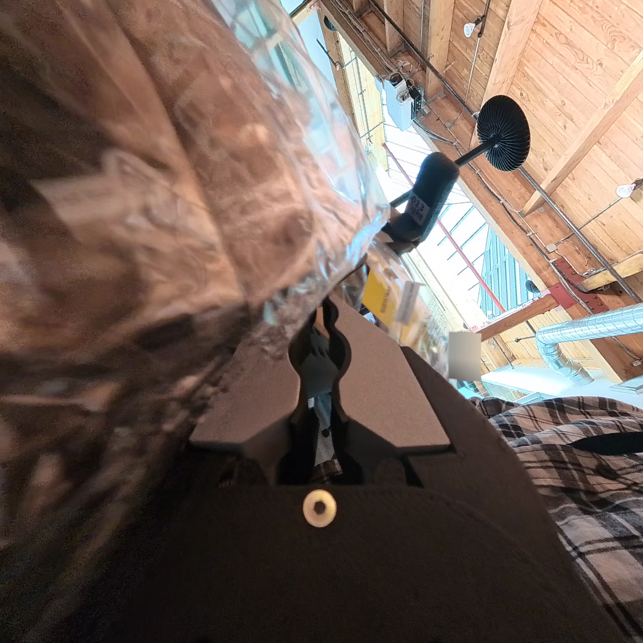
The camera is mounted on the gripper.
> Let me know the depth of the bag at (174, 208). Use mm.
56 mm
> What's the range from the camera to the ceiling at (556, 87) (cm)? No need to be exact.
277 cm
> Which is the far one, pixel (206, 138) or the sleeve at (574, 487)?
The sleeve at (574, 487)
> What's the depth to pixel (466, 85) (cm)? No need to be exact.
391 cm
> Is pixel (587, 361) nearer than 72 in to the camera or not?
No
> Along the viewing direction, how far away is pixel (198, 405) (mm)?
65 mm
